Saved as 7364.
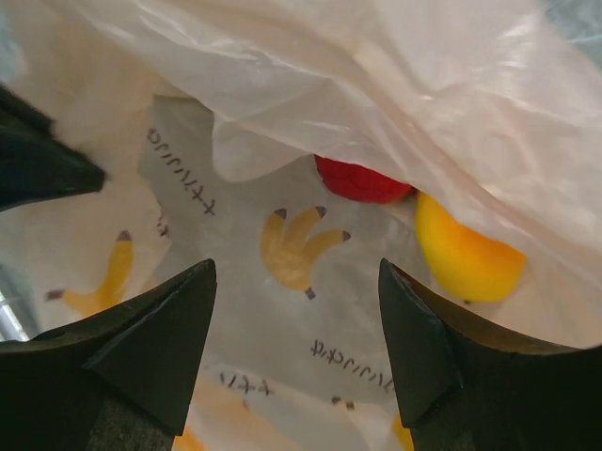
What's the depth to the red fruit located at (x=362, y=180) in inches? 7.9 inches
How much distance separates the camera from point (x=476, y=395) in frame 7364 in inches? 2.4 inches
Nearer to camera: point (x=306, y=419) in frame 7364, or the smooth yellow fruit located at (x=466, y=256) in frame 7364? the smooth yellow fruit located at (x=466, y=256) in frame 7364
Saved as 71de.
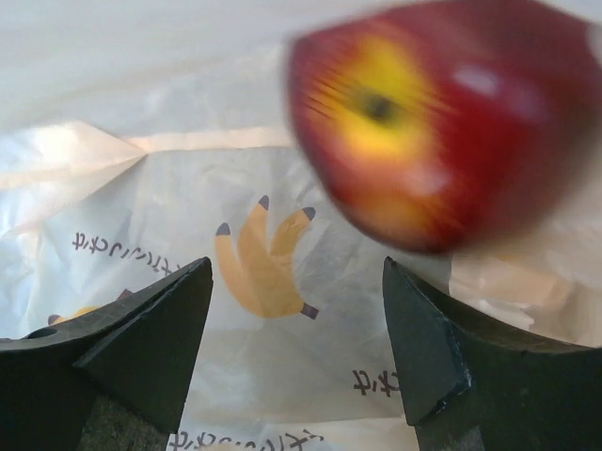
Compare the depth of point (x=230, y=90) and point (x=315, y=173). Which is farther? point (x=230, y=90)
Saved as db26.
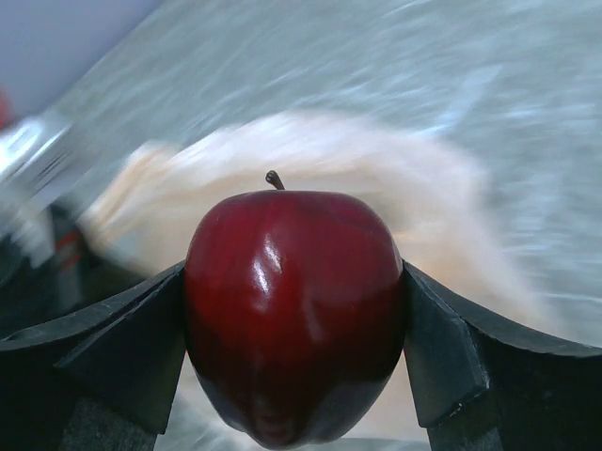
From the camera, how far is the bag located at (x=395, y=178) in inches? 15.2 inches
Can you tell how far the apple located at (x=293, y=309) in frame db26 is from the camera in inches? 3.9 inches
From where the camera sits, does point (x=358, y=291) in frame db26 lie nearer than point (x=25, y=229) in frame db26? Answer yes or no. yes
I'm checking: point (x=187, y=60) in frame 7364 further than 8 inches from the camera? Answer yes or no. no
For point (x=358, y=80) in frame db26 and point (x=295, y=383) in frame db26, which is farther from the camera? point (x=358, y=80) in frame db26
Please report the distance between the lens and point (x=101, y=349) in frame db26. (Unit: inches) 3.2 inches
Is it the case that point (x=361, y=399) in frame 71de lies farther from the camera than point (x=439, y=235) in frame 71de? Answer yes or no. yes
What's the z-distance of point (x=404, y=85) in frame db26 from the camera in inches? 16.6 inches
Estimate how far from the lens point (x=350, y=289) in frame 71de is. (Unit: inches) 6.3 inches
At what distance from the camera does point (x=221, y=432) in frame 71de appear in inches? 6.8 inches
